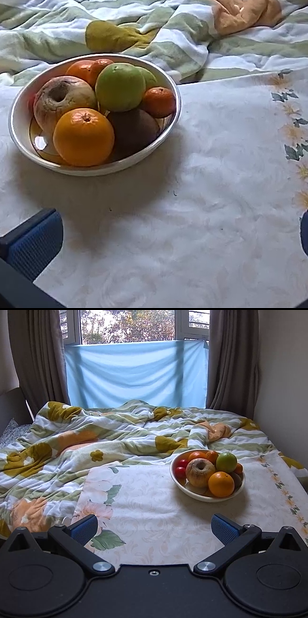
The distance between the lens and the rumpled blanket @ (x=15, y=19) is 37.6 inches.
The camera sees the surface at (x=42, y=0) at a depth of 38.5 inches.
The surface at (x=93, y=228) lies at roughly 14.1 inches from the camera.
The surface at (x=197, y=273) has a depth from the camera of 12.8 inches.
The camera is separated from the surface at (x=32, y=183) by 15.6 inches.
